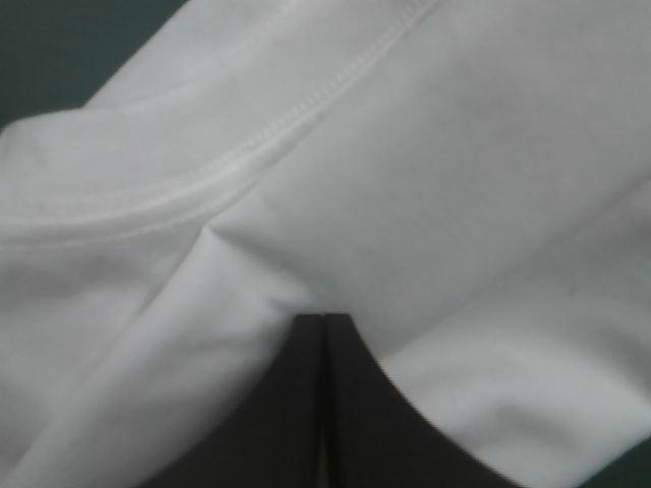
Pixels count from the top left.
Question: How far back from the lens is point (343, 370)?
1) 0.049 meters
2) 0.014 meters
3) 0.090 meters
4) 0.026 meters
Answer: 3)

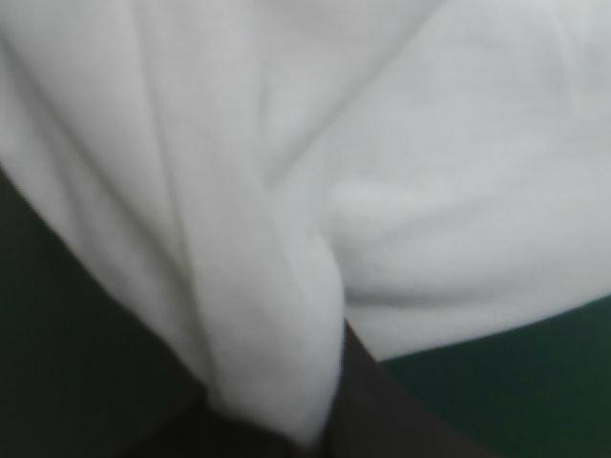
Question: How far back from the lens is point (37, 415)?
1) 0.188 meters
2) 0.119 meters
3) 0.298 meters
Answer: 2)

